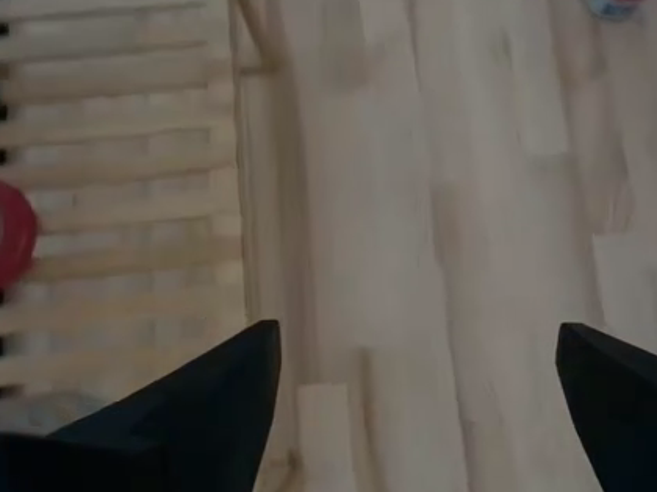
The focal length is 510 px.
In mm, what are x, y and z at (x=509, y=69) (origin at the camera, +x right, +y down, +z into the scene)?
(172, -169, 470)

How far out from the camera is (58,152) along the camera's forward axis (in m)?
0.31

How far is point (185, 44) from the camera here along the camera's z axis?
0.31m

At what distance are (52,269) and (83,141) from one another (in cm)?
7.5

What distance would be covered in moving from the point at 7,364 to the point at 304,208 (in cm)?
25.2

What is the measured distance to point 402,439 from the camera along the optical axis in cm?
41.3

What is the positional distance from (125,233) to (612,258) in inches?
15.31

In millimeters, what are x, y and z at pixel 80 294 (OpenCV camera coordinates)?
(-133, 27, 289)

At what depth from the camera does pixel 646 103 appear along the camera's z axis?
0.45 meters

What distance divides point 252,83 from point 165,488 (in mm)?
468

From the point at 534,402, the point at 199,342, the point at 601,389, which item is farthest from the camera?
the point at 534,402

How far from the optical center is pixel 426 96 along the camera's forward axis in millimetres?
472

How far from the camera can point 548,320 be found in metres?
0.42

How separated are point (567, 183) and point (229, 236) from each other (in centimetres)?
31.8

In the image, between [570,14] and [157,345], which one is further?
[570,14]

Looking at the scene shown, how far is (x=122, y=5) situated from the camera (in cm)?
32.2

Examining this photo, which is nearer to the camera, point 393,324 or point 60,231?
point 60,231

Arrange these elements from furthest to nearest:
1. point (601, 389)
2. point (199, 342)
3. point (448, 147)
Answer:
point (448, 147) > point (199, 342) > point (601, 389)

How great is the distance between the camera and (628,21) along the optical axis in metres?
0.47

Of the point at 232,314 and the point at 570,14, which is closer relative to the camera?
the point at 232,314

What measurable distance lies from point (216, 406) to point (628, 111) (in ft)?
1.66

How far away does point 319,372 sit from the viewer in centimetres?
43.0

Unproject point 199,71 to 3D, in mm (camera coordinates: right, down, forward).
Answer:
(-75, -103, 310)
